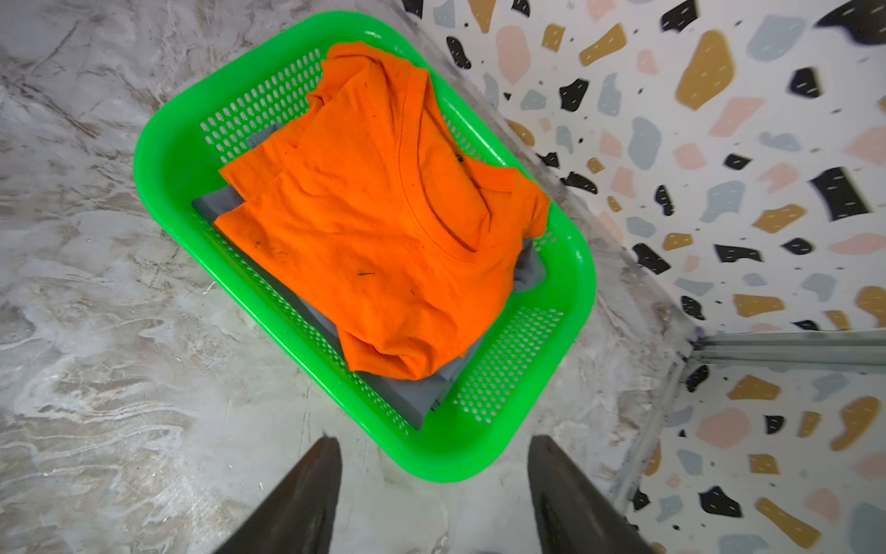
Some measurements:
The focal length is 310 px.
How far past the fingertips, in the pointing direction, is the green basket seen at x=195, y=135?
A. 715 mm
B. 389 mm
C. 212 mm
C
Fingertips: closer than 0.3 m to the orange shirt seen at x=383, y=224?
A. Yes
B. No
A
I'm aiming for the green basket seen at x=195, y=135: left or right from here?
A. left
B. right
A
